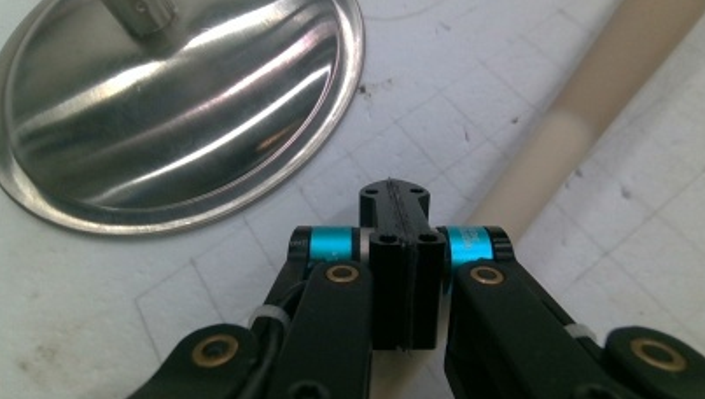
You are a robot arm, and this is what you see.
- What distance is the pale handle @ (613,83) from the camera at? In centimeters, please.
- The camera is 12 cm from the pale handle @ (613,83).
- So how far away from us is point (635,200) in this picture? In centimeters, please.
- I'd estimate 11 cm.
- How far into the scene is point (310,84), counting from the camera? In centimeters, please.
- It's roughly 13 cm from the lens.
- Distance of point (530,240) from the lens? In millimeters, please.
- Depth: 110 mm.
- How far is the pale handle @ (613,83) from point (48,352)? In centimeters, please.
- The distance is about 19 cm.
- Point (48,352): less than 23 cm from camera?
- yes
